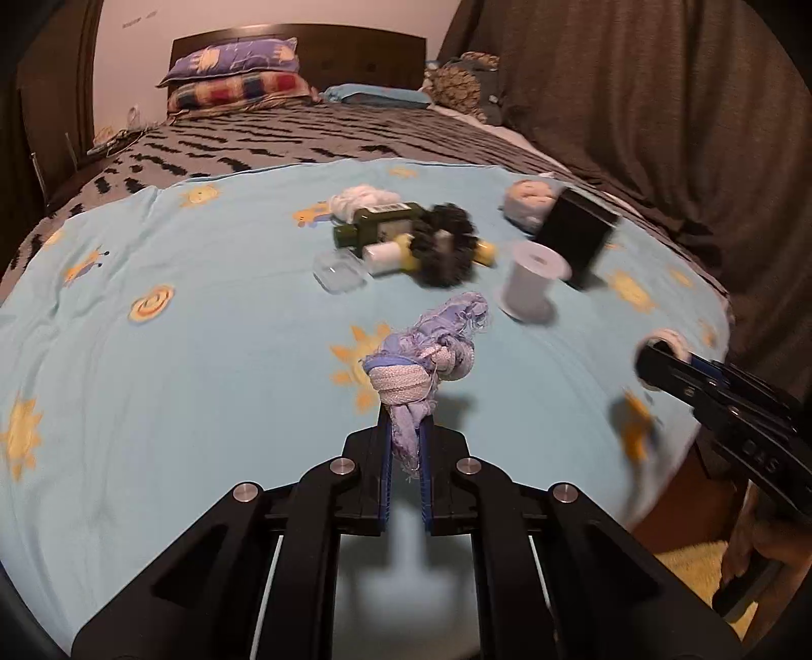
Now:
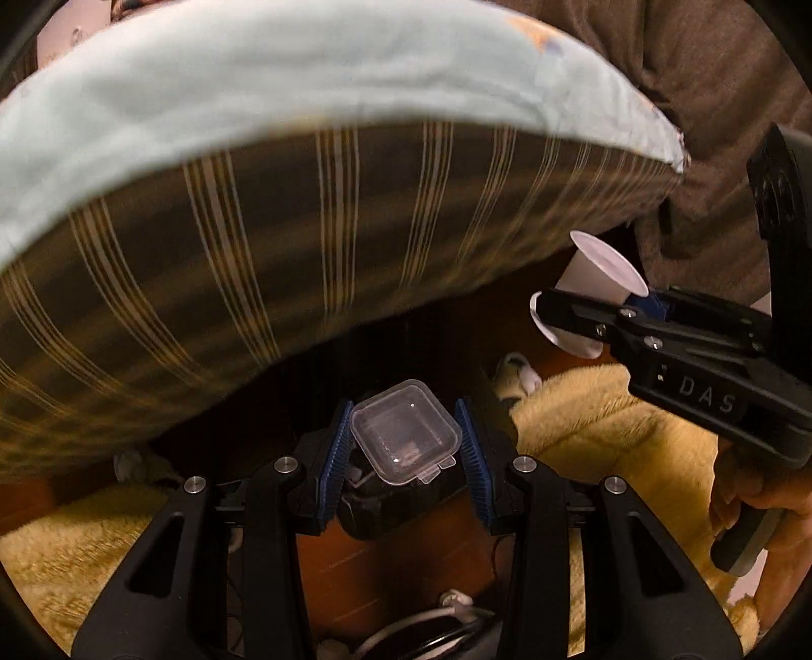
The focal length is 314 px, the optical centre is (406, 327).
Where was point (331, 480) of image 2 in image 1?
on the gripper
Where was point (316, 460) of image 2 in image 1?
on the gripper
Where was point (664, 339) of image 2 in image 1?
on the gripper
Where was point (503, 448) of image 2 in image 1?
on the gripper
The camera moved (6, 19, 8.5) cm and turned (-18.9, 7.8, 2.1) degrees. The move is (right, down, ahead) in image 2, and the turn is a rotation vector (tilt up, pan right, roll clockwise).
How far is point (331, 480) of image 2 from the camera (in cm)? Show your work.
In image 1: it moves with the camera, so can't triangulate
Estimated depth ≈ 7.8 cm
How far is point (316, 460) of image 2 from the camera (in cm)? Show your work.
In image 1: it moves with the camera, so can't triangulate
Estimated depth ≈ 8.1 cm
